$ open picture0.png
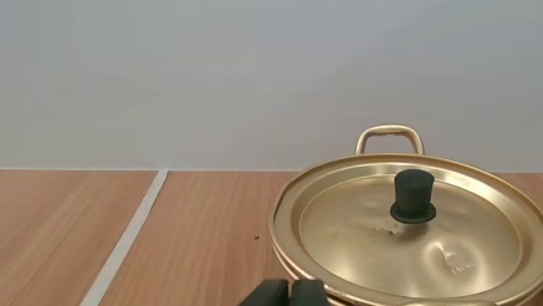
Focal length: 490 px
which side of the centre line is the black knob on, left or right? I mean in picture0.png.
Right.
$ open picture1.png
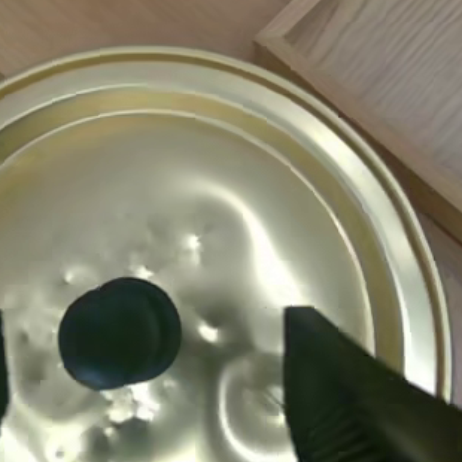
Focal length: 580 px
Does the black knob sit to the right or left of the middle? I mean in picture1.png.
Left.
